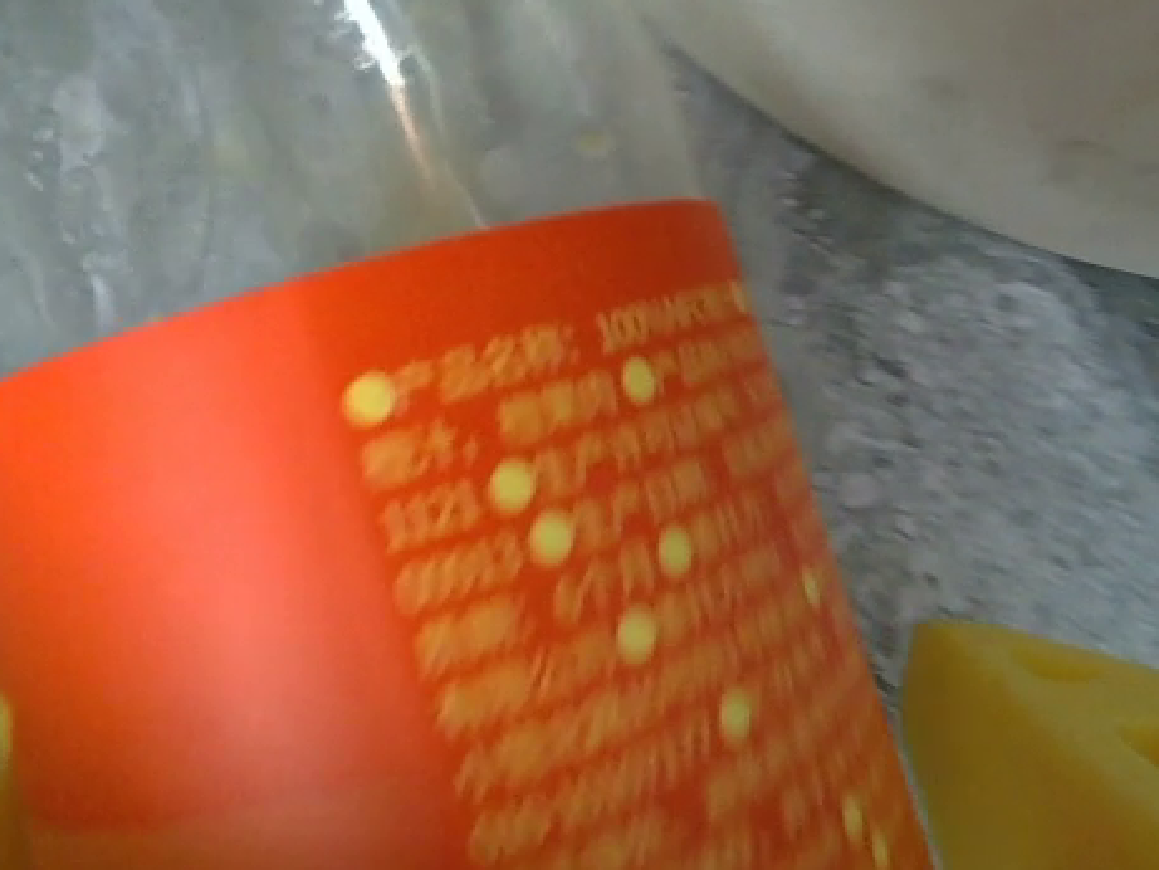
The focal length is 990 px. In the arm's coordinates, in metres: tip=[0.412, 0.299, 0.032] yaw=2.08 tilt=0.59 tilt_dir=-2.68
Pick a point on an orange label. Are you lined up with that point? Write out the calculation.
Orange label: at (403, 579)
Going straight down, the gripper lands at: (539, 674)
Error right in the picture ~ -0.009 m
Error up in the picture ~ 0.014 m
Picture right, in the arm's axes = (cos(yaw), sin(yaw)) = (cos(2.08), sin(2.08)) = (-0.487, 0.873)
Picture up, in the arm's axes = (-sin(yaw), cos(yaw)) = (-0.873, -0.487)
Move = error right * picture right + error up * picture up = -0.009 * (-0.487, 0.873) + 0.014 * (-0.873, -0.487) = (-0.008, -0.015) m
Goal = tip + move = (0.412, 0.299) + (-0.008, -0.015) = (0.404, 0.284) m
Length of the move = sqrt((-0.008)**2 + (-0.015)**2) = 0.017 m
Lined up (within 0.02 m)? 0.017 < 0.02, so yes
